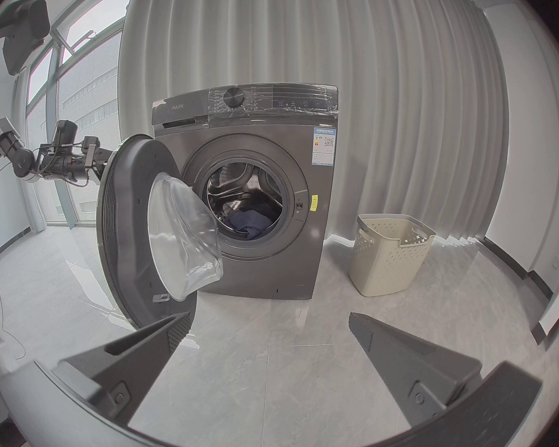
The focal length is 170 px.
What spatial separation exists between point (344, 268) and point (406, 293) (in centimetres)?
38.3

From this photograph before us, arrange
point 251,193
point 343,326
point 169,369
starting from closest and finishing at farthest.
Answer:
point 169,369
point 343,326
point 251,193

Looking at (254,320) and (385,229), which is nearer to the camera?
(254,320)

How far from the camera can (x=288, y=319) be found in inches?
25.92

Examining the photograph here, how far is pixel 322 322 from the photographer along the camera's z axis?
645 mm

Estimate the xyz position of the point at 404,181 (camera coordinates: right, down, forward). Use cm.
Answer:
(88.6, -29.7, 104.8)

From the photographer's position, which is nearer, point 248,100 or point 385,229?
point 248,100

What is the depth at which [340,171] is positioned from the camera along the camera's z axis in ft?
3.502

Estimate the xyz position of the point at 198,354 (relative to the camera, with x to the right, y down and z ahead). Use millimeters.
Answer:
(-285, 477, 476)

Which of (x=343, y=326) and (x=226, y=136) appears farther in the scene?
(x=343, y=326)

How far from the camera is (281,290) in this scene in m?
0.713

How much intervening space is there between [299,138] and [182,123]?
35.9 cm

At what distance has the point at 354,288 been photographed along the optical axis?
2.715 feet

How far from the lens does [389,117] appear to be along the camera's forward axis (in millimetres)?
865

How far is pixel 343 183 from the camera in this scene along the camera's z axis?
3.653 feet

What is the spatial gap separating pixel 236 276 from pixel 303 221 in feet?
1.213

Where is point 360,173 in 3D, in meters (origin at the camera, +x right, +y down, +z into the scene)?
(0.529, -0.325, 1.036)

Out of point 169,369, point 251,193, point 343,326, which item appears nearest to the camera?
point 169,369

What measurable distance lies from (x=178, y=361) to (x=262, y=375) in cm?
30.6

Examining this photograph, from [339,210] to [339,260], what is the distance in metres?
0.364

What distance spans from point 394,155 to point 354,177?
0.987 feet

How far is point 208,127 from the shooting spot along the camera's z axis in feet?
1.443

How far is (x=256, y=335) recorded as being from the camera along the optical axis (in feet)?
1.903
